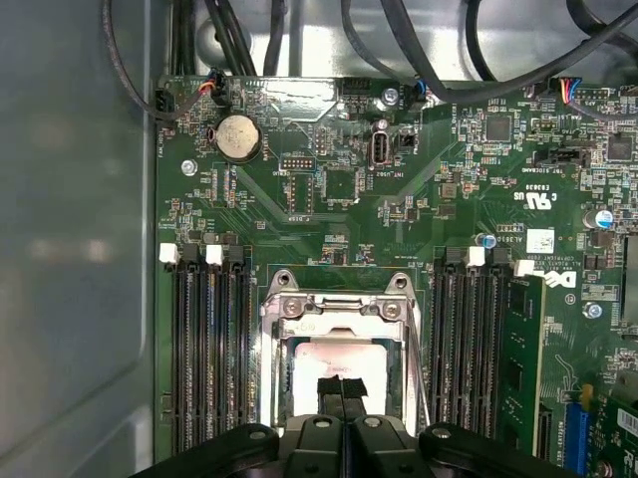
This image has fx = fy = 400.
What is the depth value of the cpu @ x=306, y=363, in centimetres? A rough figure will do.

Estimated at 18 cm.

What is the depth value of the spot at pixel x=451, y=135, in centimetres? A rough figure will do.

Estimated at 19 cm.

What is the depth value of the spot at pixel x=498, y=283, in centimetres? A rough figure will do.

Estimated at 19 cm.

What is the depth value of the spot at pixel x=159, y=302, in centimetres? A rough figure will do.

Estimated at 19 cm.

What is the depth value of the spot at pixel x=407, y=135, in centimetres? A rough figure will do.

Estimated at 18 cm.

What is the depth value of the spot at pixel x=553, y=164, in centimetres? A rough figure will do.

Estimated at 19 cm.

